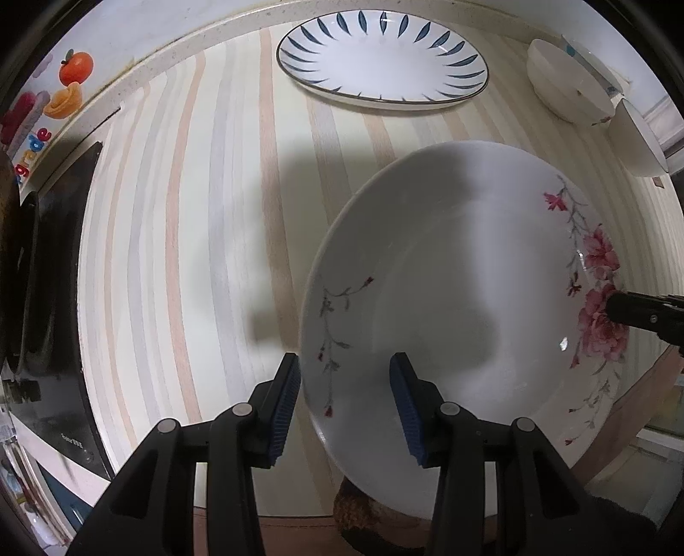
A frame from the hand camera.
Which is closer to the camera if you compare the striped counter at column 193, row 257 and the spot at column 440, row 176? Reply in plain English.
The spot at column 440, row 176 is closest.
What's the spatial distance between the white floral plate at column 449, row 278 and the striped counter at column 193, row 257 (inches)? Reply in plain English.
6.3 in
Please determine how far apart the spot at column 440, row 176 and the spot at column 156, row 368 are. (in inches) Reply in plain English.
That's roughly 8.4 in.
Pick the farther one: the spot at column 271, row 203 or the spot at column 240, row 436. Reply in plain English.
That would be the spot at column 271, row 203.
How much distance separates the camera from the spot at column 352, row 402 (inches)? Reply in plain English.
The camera is 4.4 in from the spot at column 352, row 402.
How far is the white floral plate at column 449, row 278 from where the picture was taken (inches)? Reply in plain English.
Approximately 5.3 in.
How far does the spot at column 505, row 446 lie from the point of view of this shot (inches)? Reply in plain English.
The spot at column 505, row 446 sits about 2.2 in away.
